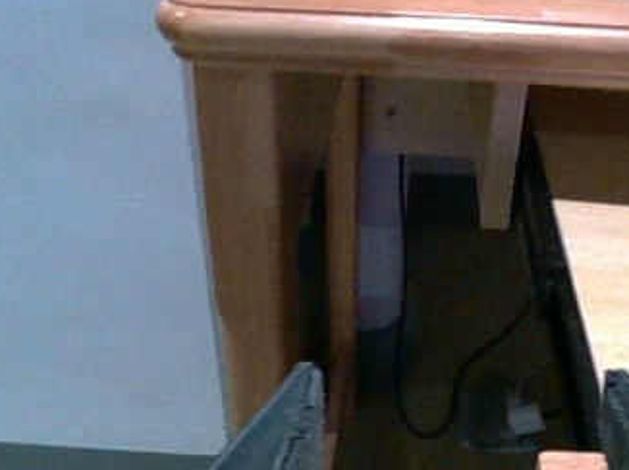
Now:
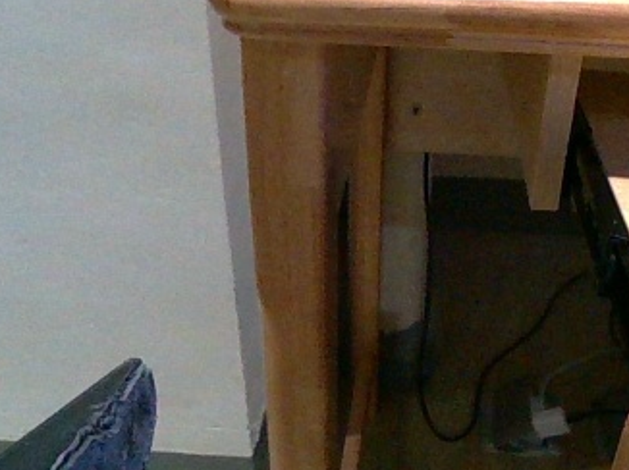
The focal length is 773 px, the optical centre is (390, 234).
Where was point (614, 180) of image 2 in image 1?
[558, 203]
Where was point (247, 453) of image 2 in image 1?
[222, 452]
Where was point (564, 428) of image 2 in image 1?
[539, 425]
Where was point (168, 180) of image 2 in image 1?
[141, 185]
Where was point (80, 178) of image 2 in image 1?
[52, 183]
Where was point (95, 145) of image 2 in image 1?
[67, 150]
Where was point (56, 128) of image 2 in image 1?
[28, 133]
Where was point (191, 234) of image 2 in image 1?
[165, 238]
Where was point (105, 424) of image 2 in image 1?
on the gripper
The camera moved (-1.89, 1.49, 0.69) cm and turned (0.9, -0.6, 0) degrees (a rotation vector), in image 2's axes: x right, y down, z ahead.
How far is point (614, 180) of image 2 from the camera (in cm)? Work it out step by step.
Match in image 1: (558, 203)
Lens distortion: small
Corrected for the turn = (558, 203) rotated by (-0.9, 0.6, 0) degrees = (566, 215)
Shift in x = 566 − 614 = -48 px
Pixels from centre = 566 − 390 = 176 px
Depth = (focal length × move right − pixels from centre × move ahead) / shift = (773 × (-1.89) − 176 × 0.69) / (-48) = (-1460.97 − 121.44) / (-48) = -1582.41 / (-48) = 33.0 cm
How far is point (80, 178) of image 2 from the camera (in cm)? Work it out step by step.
Match in image 1: (52, 183)
Lens distortion: small
Corrected for the turn = (52, 183) rotated by (-0.9, 0.6, 0) degrees = (62, 195)
Shift in x = 62 − 80 = -18 px
Pixels from centre = 62 − 390 = -328 px
Depth = (focal length × move right − pixels from centre × move ahead) / shift = (773 × (-1.89) − (-328) × 0.69) / (-18) = (-1460.97 − (-226.32)) / (-18) = -1234.65 / (-18) = 68.6 cm
